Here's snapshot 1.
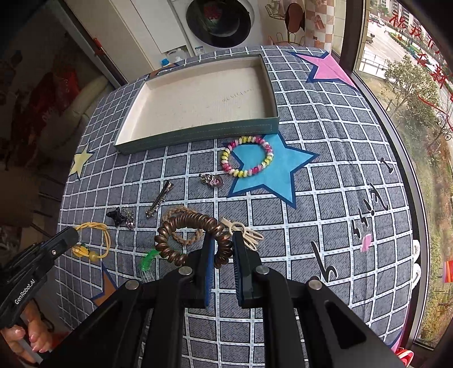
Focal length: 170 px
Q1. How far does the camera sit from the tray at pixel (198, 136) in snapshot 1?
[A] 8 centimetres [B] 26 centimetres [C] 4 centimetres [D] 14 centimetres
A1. B

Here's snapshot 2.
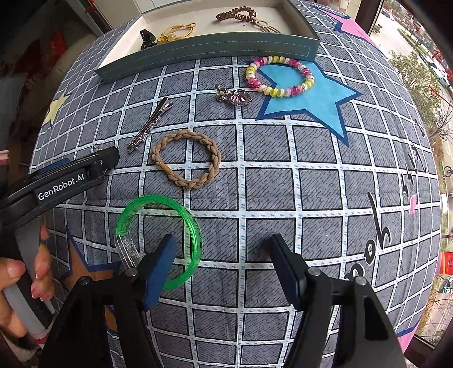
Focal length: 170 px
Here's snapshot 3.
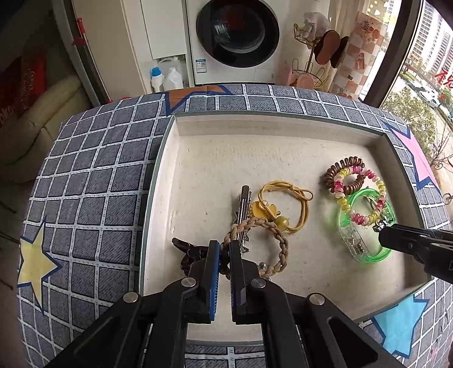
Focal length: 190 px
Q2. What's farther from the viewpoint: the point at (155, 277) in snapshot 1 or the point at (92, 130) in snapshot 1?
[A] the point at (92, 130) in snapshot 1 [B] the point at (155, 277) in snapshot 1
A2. A

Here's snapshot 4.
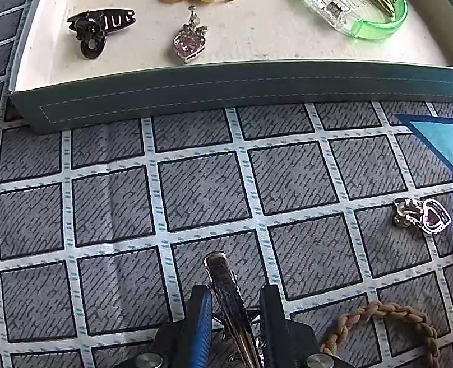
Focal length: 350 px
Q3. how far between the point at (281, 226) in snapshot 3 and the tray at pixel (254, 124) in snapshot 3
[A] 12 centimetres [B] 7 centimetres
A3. A

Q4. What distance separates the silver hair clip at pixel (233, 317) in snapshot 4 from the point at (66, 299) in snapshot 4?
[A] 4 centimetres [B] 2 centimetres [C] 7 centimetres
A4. C

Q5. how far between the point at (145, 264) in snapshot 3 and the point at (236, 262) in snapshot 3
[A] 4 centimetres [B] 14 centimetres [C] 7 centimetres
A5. C

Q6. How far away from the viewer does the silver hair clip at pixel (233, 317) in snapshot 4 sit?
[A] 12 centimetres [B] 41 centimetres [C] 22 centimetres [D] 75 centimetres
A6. A

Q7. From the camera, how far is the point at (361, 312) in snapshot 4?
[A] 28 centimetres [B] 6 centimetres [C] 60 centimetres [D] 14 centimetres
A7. D

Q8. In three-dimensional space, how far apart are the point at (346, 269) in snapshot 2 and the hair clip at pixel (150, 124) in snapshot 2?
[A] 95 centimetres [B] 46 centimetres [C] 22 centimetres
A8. C

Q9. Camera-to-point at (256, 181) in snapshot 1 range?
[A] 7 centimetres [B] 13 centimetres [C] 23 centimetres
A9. C

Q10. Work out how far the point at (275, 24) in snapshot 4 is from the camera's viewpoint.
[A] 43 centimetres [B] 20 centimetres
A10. B

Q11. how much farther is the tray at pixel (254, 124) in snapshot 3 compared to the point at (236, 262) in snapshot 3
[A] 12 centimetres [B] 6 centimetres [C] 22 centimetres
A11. A

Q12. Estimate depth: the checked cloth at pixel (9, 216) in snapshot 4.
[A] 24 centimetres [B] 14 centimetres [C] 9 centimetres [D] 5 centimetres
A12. B

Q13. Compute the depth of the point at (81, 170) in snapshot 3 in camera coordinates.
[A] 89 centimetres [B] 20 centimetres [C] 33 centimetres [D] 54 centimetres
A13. B

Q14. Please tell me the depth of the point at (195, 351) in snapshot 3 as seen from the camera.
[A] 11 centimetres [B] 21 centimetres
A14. A

